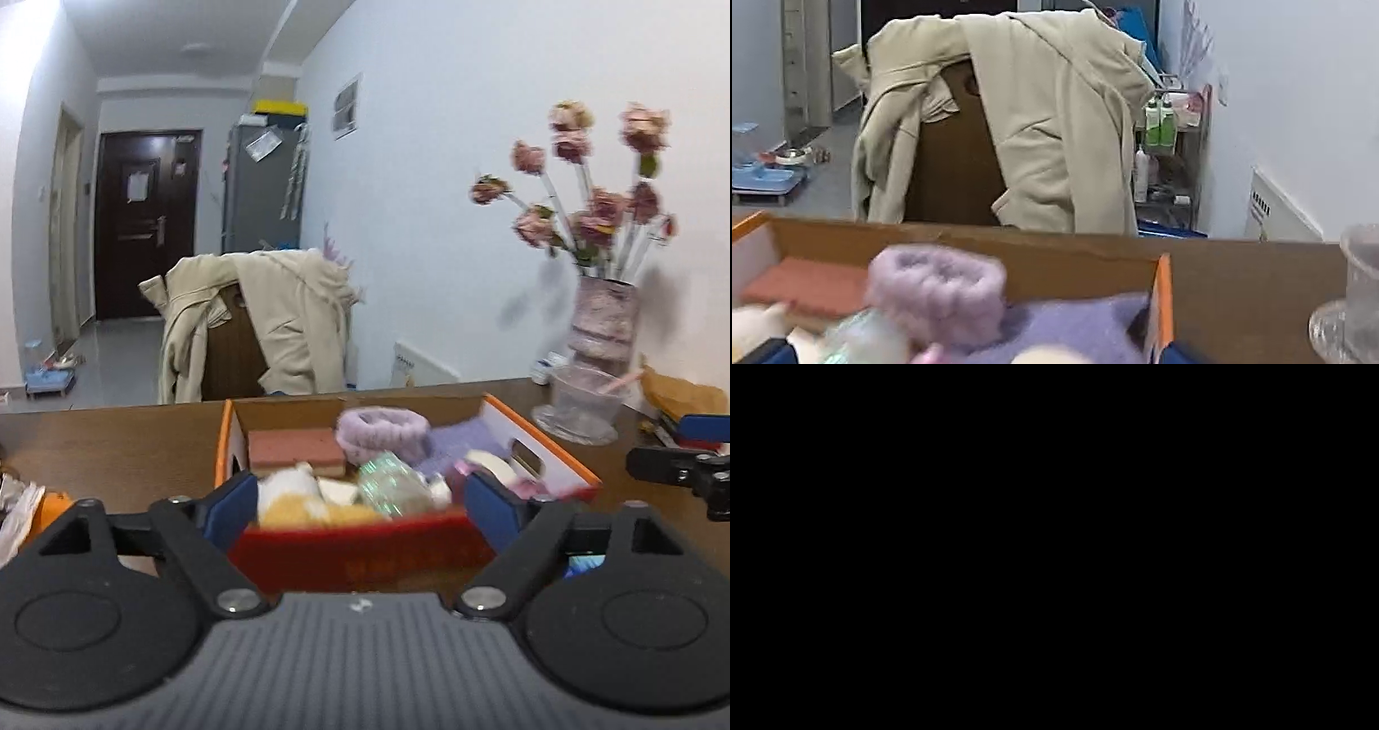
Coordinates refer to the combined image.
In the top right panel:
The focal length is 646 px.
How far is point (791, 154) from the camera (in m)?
3.300
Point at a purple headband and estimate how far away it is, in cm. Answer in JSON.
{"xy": [936, 277], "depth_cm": 42.5}
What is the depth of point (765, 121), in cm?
328.2
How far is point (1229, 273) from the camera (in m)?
0.581
